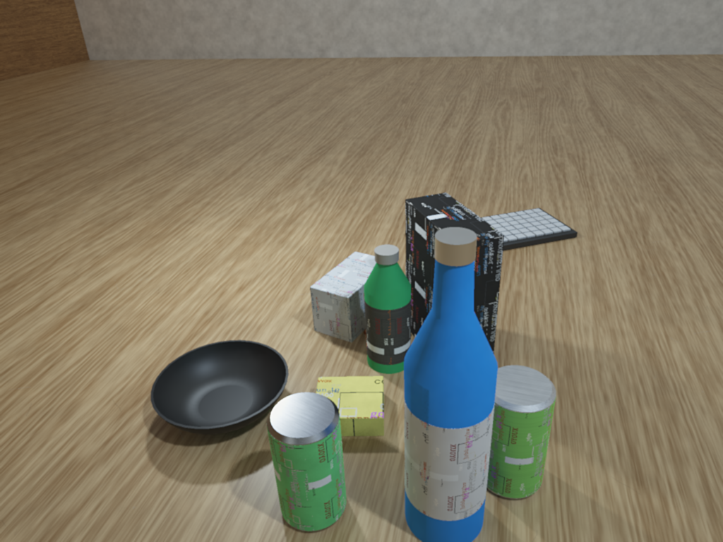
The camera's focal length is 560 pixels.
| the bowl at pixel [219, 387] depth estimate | 72.1 cm |
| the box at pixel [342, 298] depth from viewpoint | 77.1 cm |
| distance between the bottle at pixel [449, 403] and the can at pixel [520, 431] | 12.1 cm |
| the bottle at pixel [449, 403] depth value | 42.9 cm |
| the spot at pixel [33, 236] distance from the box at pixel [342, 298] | 79.5 cm |
